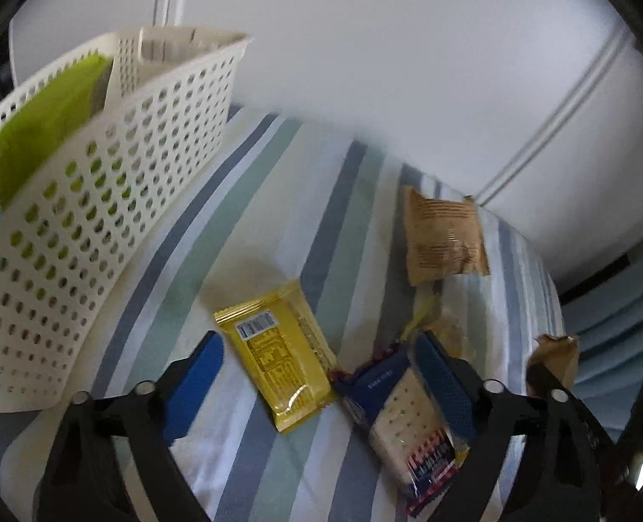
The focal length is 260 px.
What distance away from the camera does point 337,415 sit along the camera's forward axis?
136 mm

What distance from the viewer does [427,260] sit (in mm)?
188

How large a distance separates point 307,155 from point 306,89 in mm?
75

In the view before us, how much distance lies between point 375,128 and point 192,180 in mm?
192

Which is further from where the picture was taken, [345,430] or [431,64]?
[431,64]

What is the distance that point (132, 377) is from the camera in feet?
0.348

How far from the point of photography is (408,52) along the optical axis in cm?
17.4

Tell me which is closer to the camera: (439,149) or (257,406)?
(257,406)

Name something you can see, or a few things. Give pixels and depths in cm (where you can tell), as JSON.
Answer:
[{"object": "white perforated basket", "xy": [86, 223]}, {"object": "blue cracker packet", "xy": [405, 422], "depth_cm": 12.2}, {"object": "brown paper packet", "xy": [443, 235], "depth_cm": 18.6}, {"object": "yellow packet", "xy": [278, 354], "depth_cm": 13.2}, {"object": "lime-green bag", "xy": [44, 125]}]

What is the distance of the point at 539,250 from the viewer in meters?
0.349

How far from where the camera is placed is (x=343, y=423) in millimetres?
134

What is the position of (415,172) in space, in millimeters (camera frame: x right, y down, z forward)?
(110, -103, 282)

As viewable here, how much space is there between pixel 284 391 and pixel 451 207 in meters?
0.177

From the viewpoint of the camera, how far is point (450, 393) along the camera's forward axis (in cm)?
7.0

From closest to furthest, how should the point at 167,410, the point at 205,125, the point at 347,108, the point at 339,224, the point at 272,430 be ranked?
the point at 167,410
the point at 272,430
the point at 205,125
the point at 339,224
the point at 347,108

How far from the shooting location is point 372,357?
161mm

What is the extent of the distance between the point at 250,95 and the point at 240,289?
211 mm

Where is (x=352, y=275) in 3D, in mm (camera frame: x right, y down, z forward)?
(22, 10, 187)
